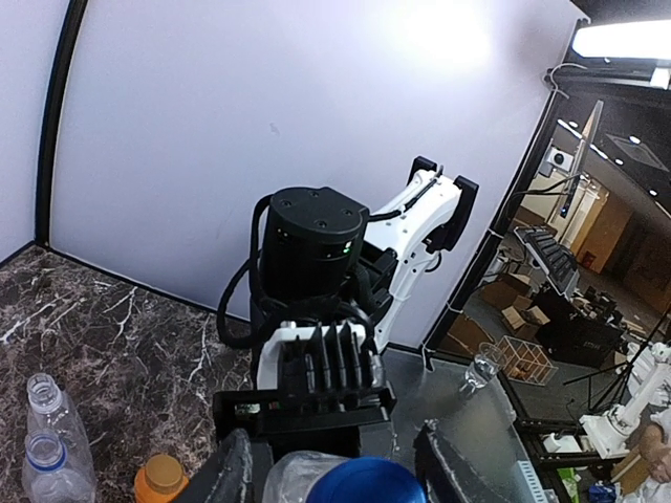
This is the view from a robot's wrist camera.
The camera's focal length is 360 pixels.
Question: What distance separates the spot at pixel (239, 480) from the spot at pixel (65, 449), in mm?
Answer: 210

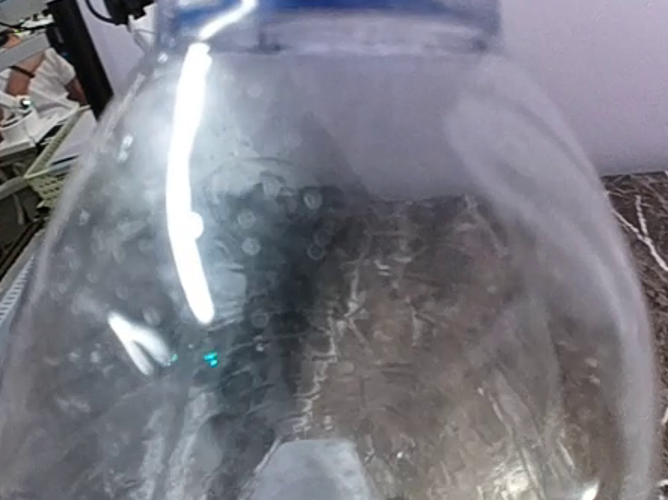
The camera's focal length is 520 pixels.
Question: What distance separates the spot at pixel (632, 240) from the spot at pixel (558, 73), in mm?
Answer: 224

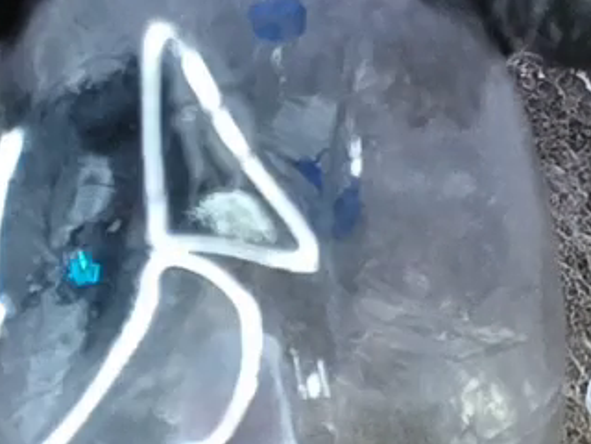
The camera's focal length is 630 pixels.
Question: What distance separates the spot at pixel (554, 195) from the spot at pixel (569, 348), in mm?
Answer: 136

